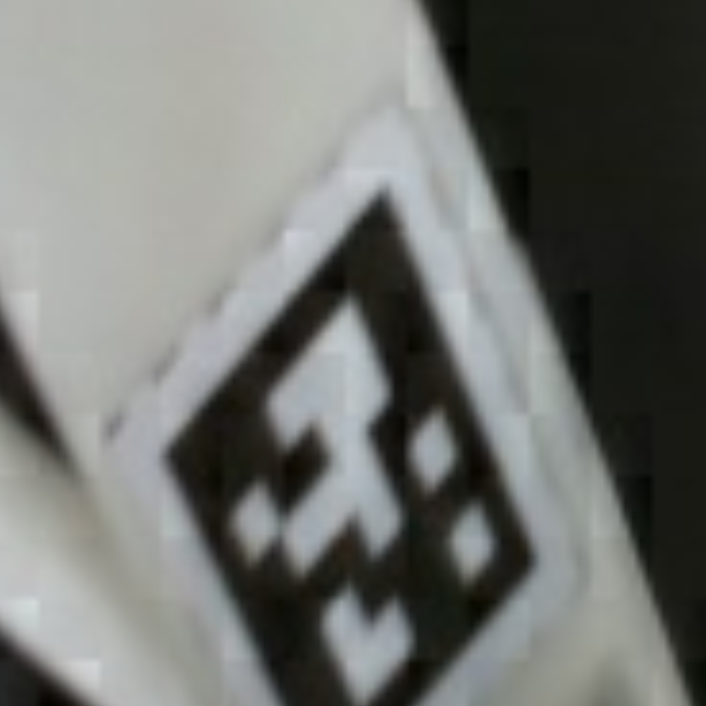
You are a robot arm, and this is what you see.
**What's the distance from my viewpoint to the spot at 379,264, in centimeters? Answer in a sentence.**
Relative to the camera, the spot at 379,264 sits at a depth of 9.0 centimeters.

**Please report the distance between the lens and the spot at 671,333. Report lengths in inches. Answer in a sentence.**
The spot at 671,333 has a depth from the camera of 7.4 inches.

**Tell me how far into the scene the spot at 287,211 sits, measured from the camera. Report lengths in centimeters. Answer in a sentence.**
The camera is separated from the spot at 287,211 by 9.0 centimeters.

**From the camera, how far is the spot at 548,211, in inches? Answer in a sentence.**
The spot at 548,211 is at a depth of 7.4 inches.

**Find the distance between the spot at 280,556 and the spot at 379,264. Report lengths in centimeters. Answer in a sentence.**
Taking depth into account, the spot at 280,556 and the spot at 379,264 are 1.5 centimeters apart.

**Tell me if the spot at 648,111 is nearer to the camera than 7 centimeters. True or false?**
false

